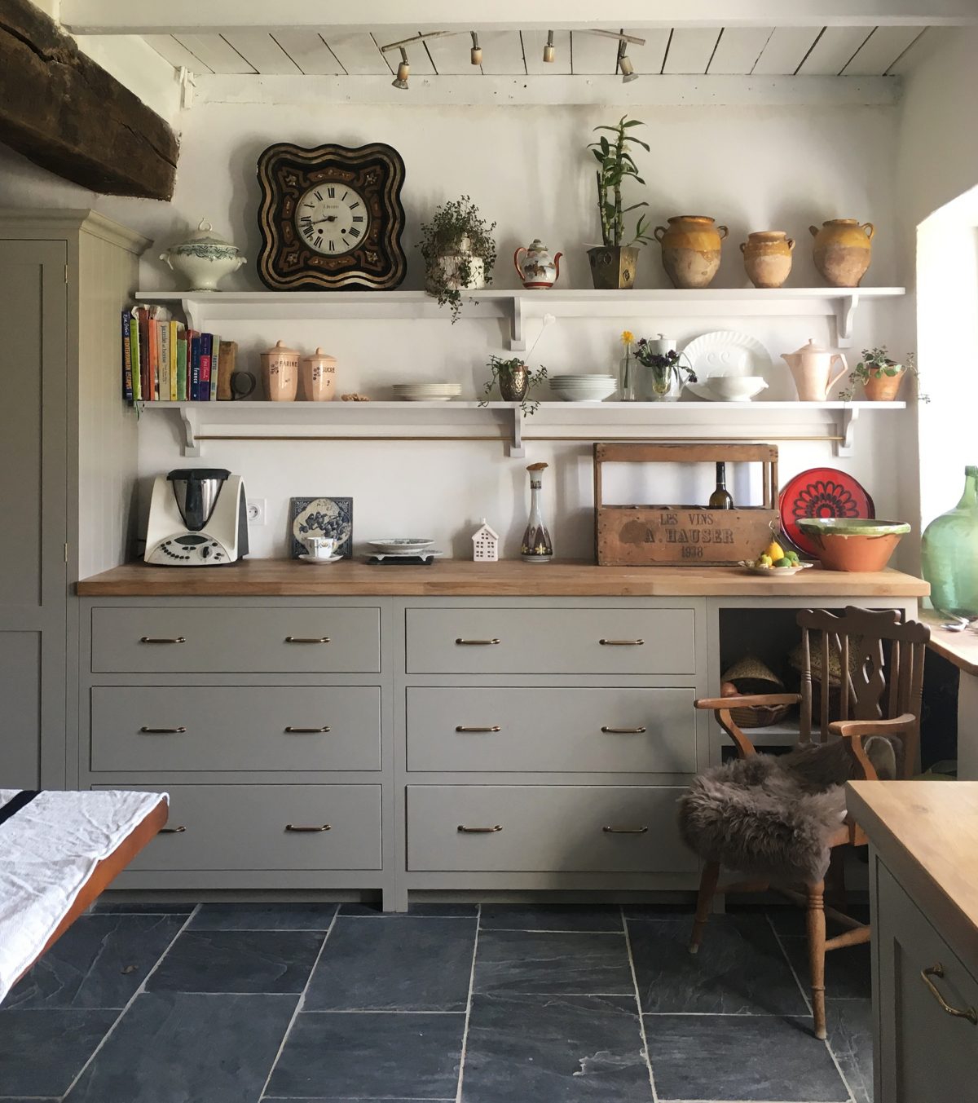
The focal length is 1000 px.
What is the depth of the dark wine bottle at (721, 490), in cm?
319.1
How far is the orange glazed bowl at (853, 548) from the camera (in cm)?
294.3
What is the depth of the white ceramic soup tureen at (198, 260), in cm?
313.3
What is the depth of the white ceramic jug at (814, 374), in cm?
313.5
